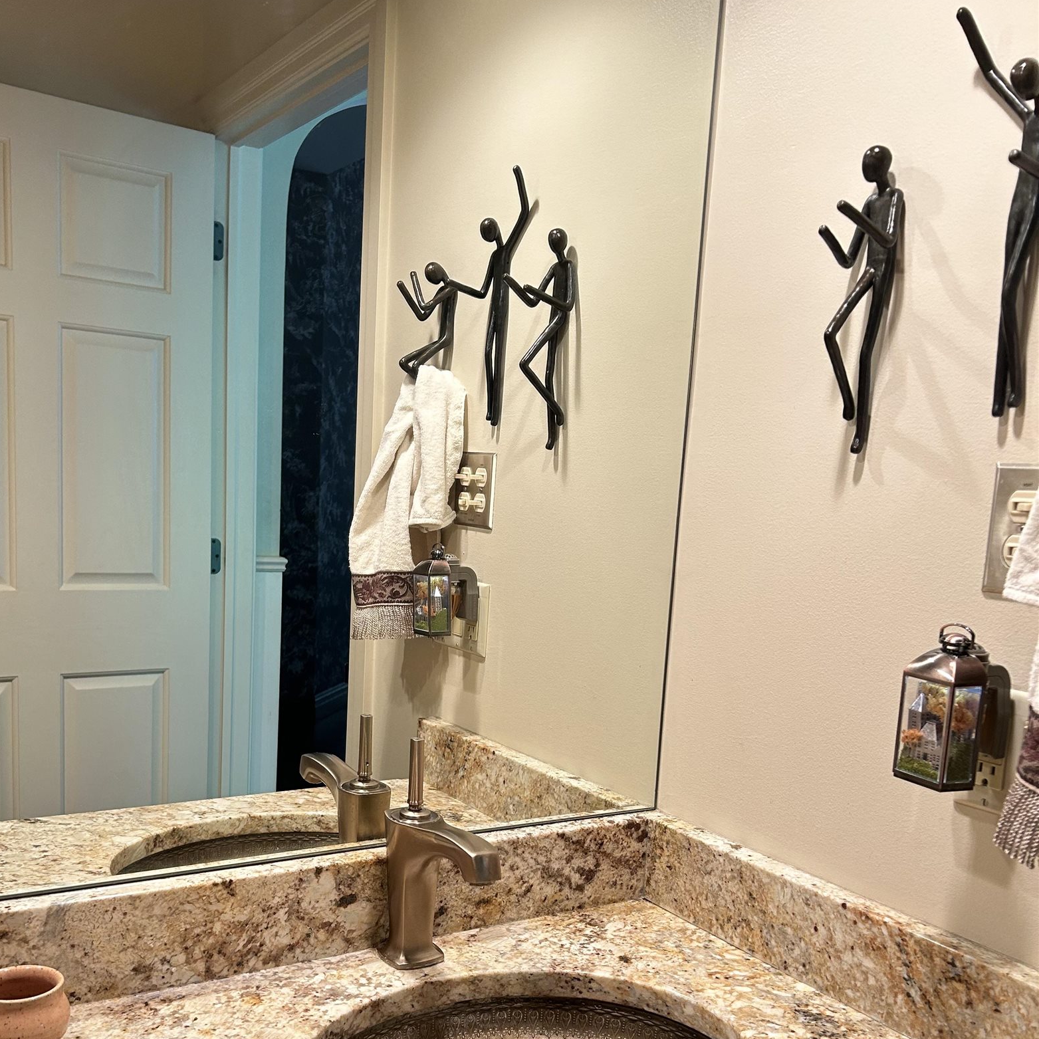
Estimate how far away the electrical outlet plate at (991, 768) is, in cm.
106.2
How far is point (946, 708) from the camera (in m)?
1.048
